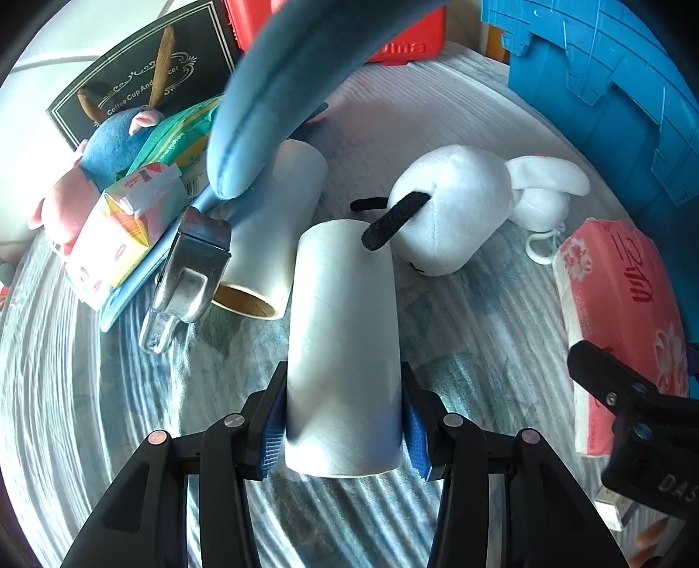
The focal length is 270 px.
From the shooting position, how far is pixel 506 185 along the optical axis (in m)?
0.096

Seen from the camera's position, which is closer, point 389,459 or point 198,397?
point 389,459

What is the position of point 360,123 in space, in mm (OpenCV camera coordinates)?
(14, -160, 211)

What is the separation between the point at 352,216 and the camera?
0.541ft

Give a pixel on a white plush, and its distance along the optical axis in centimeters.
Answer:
(455, 206), 9.6 centimeters

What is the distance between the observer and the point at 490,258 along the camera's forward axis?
14.4 centimetres

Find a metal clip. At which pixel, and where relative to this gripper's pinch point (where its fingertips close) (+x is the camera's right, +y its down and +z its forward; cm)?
[188, 271], offset (-5.3, -4.4, -4.9)

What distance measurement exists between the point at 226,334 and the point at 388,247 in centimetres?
9.8

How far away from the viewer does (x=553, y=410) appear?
104 mm

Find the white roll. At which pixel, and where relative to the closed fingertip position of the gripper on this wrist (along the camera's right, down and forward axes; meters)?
(345, 350), offset (0.001, -0.018, -0.043)

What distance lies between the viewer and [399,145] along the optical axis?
0.193 metres

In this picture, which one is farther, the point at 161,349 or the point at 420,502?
the point at 161,349

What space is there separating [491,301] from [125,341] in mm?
241

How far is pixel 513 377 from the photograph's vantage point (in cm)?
11.6

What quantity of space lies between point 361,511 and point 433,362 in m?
0.083

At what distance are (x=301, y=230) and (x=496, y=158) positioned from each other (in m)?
0.100

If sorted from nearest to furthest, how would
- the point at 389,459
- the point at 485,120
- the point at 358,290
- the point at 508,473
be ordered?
1. the point at 508,473
2. the point at 389,459
3. the point at 358,290
4. the point at 485,120

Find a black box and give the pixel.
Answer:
(144,83)

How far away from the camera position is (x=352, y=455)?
7.2 cm

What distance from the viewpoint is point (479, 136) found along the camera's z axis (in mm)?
195

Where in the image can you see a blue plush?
(280, 88)

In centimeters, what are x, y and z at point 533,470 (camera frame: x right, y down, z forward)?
(4.9, 4.5, 4.7)
